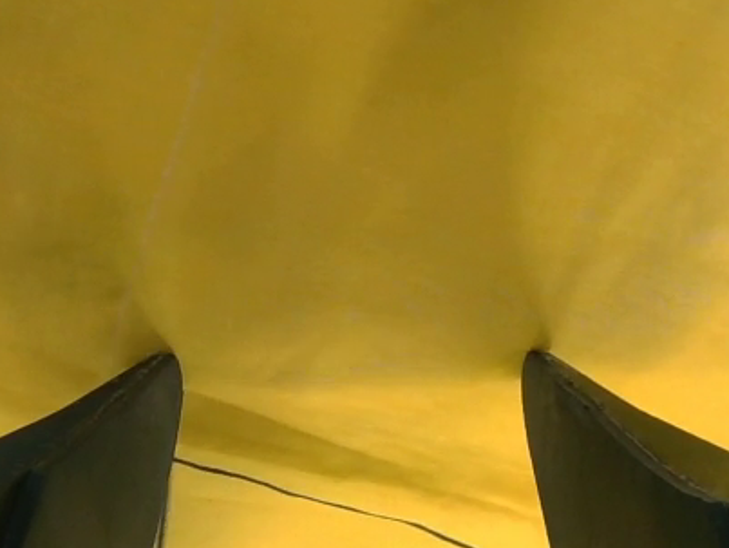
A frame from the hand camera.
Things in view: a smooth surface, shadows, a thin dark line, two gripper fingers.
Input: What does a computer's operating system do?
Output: It manages the computer's hardware and lets other programs run.
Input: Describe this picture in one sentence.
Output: Two dark gripper fingers reach in from the lower corners over a yellow surface with soft shadows and a thin dark line.
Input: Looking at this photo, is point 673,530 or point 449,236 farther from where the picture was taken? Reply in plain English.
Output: Farther: point 449,236
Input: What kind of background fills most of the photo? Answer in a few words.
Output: A plain yellow surface
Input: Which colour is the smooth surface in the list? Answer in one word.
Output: Yellow
